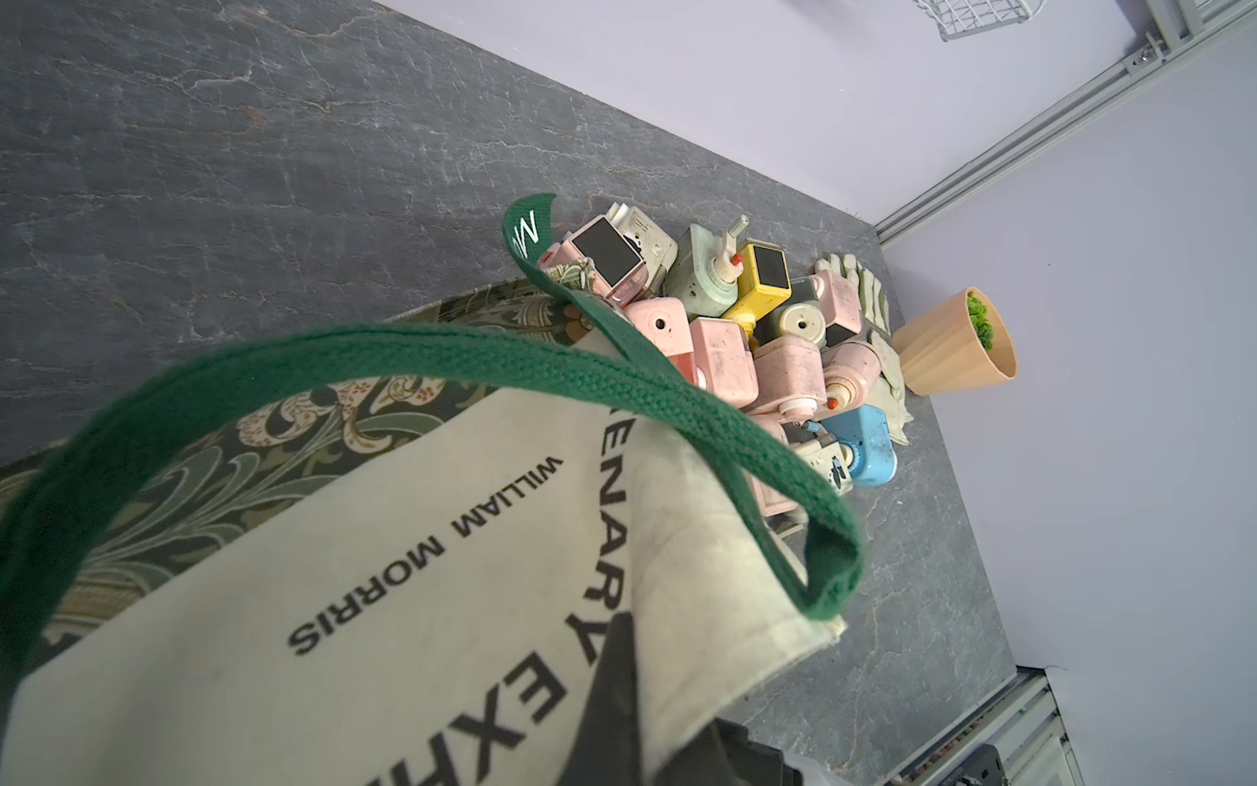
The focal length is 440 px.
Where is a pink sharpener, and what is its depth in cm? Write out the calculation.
Pixel: (787, 358)
Endpoints: (784, 421), (795, 336)
Apparent size = sqrt((795 - 784)^2 + (421 - 336)^2) = 86 px
True size ≈ 7.6 cm
Depth = focal length * true size / apparent size = 440 * 7.6 / 86 = 38.9 cm
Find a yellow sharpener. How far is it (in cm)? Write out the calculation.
Pixel: (766, 280)
Endpoints: (737, 284), (789, 297)
Apparent size = sqrt((789 - 737)^2 + (297 - 284)^2) = 54 px
True size ≈ 5.3 cm
Depth = focal length * true size / apparent size = 440 * 5.3 / 54 = 43.2 cm
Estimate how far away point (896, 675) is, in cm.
48.9
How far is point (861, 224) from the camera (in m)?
0.817
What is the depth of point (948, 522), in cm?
65.1
